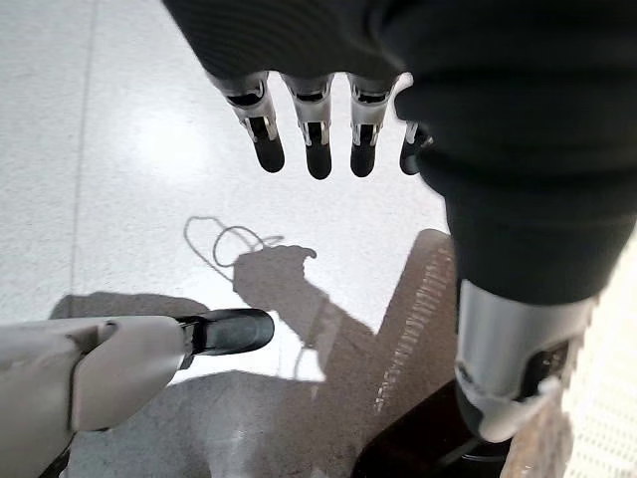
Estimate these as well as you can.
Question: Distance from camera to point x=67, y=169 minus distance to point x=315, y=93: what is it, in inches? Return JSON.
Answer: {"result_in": 13.1}

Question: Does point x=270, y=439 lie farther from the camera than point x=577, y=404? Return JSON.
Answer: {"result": true}

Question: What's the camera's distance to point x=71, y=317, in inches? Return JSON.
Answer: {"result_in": 17.5}

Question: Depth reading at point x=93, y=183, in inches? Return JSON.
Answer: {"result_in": 18.9}

